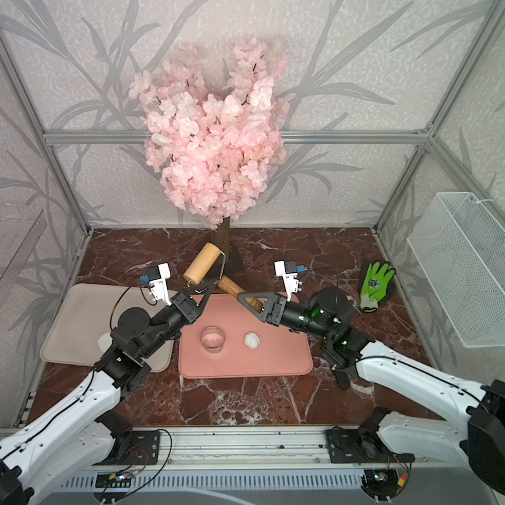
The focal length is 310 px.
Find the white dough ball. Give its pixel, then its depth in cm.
(251, 340), 89.9 cm
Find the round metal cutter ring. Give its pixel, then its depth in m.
(212, 337), 0.927 m
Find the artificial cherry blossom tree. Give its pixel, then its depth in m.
(214, 151), 0.644 m
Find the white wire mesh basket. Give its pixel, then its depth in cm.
(492, 297), 62.5 cm
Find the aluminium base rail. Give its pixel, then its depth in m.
(195, 465), 0.737 m
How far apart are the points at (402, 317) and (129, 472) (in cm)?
88.2
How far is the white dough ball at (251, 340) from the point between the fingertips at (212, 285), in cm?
29.8
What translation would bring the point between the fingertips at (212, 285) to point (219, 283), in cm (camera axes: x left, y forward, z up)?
-1.7, 0.1, 0.6
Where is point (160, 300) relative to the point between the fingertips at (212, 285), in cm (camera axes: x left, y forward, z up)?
10.8, -3.7, -2.8
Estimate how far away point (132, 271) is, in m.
1.101
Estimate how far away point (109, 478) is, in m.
0.714
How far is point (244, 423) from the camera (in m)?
0.789
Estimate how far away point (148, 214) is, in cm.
122.6
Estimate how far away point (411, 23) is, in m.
0.762
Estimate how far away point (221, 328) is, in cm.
92.5
